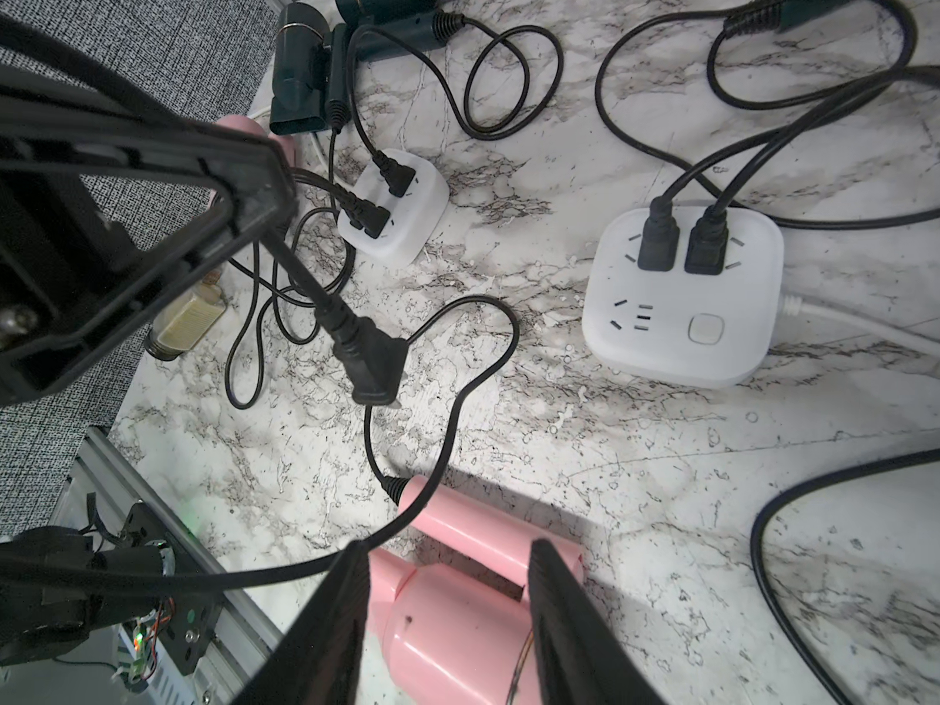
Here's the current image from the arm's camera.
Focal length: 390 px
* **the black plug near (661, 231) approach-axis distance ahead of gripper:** 0.158 metres
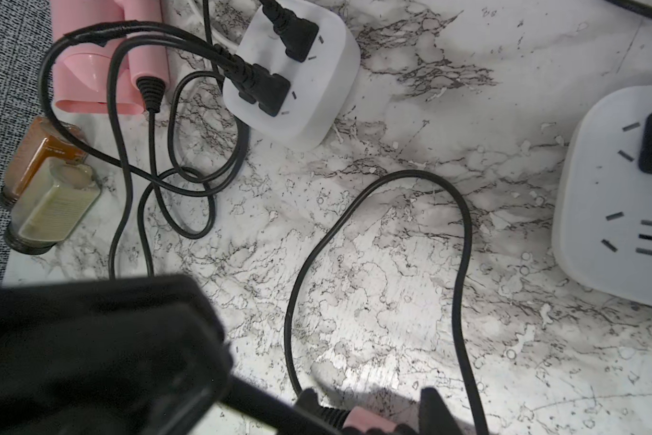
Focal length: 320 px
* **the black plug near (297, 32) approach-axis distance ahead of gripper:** 0.201 metres
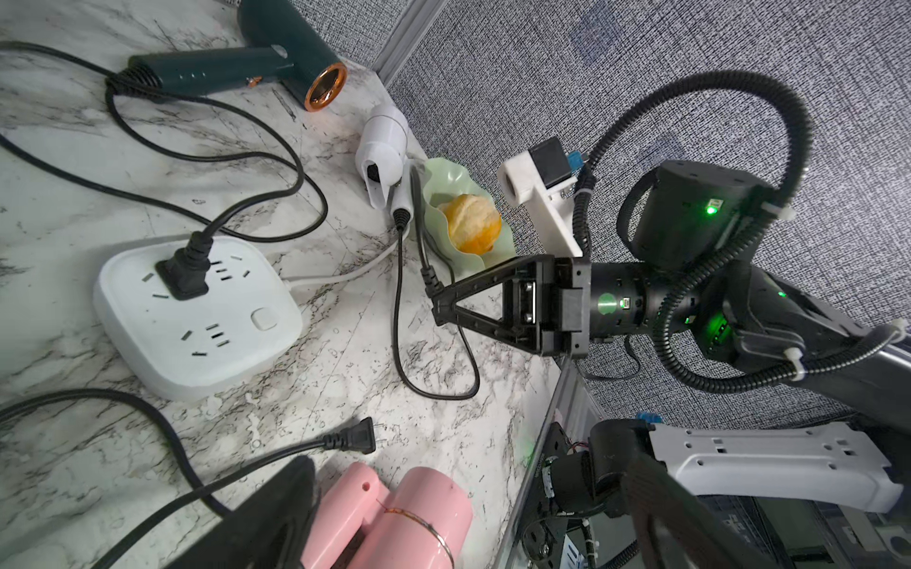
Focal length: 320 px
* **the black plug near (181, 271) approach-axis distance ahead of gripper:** 0.118 metres
